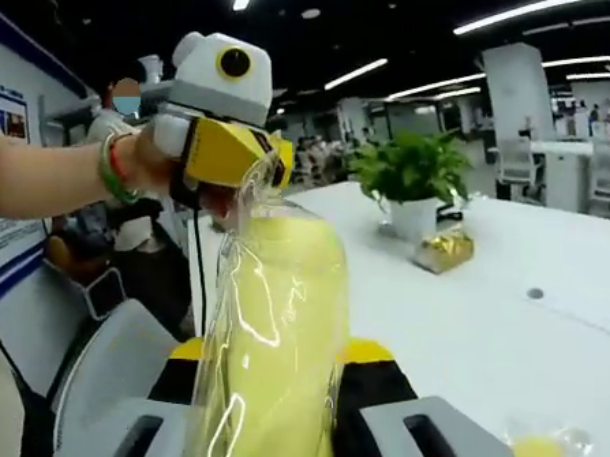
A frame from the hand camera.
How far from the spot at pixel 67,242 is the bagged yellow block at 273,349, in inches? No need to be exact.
80
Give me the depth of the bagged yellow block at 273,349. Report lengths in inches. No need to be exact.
3
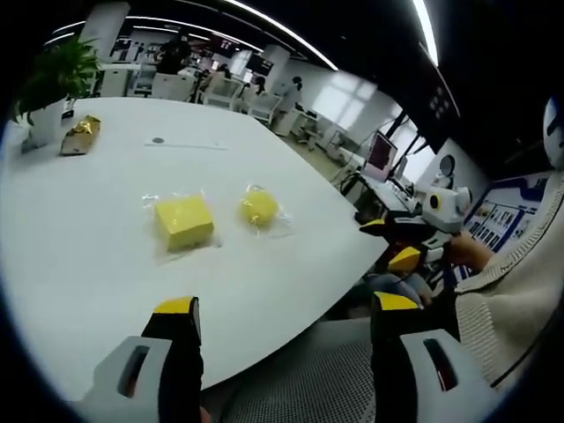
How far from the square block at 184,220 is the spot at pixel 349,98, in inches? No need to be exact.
217
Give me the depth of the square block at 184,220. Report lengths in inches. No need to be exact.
10
